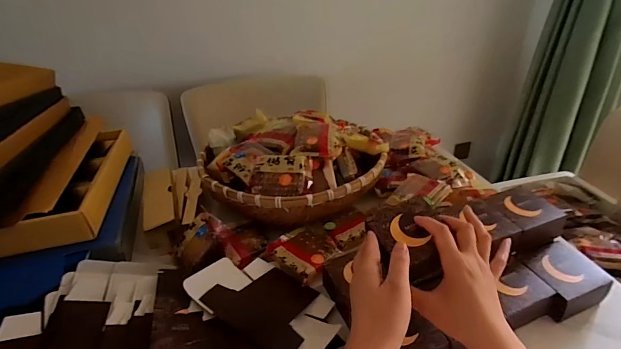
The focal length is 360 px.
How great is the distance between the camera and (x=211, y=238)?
1.807 feet

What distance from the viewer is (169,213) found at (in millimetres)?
584

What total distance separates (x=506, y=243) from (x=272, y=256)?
332 mm

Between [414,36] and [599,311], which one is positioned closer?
[599,311]

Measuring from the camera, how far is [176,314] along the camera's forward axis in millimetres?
446

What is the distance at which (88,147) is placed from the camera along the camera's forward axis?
69.8 centimetres

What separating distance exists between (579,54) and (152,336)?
133.1 cm

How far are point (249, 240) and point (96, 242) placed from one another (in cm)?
21.6

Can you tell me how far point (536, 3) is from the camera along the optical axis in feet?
4.245

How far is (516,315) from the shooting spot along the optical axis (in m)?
0.431

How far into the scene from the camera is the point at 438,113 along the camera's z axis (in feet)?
5.612

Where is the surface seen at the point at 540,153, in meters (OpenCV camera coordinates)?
(0.827, -0.075, 1.232)

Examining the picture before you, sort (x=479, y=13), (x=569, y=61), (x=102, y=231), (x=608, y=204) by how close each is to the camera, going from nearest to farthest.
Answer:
1. (x=102, y=231)
2. (x=608, y=204)
3. (x=569, y=61)
4. (x=479, y=13)

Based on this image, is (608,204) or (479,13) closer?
(608,204)

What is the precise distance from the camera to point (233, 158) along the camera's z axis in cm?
62.4

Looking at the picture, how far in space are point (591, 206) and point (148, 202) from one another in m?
0.971

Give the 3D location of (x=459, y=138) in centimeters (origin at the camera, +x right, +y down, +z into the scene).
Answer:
(74.2, -17.9, 173.0)

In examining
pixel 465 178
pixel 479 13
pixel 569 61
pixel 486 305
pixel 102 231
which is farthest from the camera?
pixel 479 13

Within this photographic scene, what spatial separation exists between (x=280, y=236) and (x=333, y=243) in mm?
88

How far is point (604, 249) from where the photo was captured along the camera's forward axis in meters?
0.645

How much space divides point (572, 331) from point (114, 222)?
682mm

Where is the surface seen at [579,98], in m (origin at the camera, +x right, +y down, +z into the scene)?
(0.875, -0.247, 1.110)

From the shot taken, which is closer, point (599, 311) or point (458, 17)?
point (599, 311)
